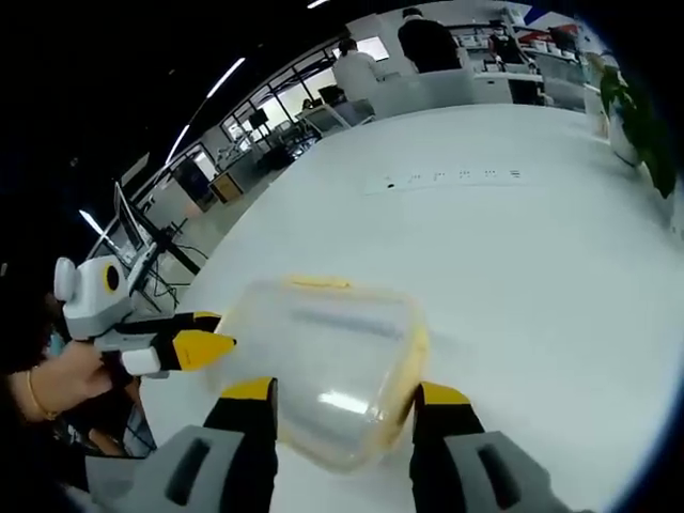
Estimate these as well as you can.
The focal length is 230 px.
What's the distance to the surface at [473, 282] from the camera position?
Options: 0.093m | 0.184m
0.184m
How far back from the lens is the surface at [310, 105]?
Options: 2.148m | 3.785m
3.785m
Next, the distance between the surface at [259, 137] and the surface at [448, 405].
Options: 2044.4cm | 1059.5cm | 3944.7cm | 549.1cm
549.1cm
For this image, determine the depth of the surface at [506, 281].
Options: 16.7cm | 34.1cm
16.7cm
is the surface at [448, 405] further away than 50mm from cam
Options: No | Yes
Yes
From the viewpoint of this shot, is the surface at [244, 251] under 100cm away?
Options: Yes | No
Yes
